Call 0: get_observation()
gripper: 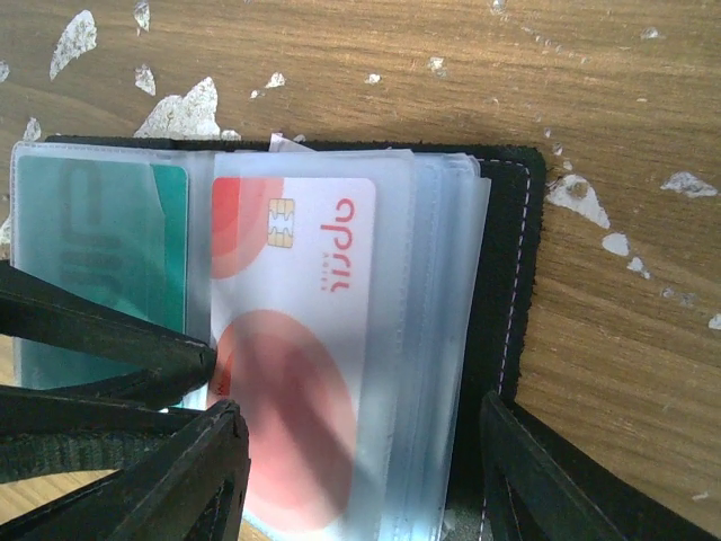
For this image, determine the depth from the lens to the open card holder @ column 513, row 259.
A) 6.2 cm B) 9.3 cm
B
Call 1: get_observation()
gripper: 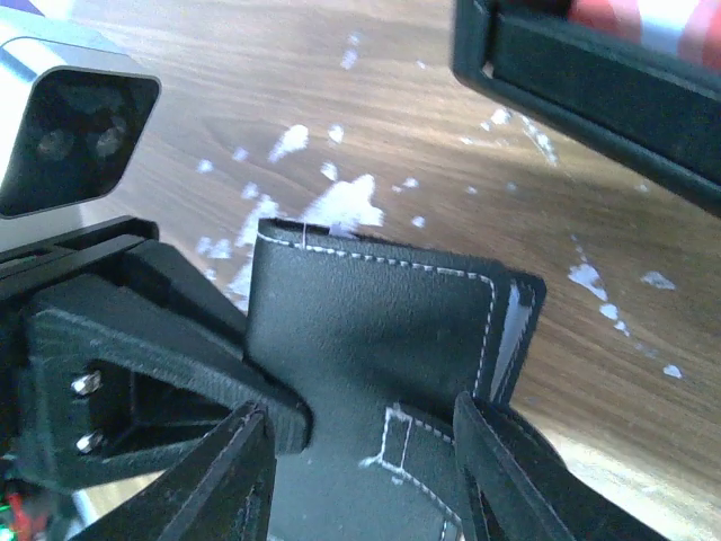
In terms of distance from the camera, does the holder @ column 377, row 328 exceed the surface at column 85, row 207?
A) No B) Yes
A
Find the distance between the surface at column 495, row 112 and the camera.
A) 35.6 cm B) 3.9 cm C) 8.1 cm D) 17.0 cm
D
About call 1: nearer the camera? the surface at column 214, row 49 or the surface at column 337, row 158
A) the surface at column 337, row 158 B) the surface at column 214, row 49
A
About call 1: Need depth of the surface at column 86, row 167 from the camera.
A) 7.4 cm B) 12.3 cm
B
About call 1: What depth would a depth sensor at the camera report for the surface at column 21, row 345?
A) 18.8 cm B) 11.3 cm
B
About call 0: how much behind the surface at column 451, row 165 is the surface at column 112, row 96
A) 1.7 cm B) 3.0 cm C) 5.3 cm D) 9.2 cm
C
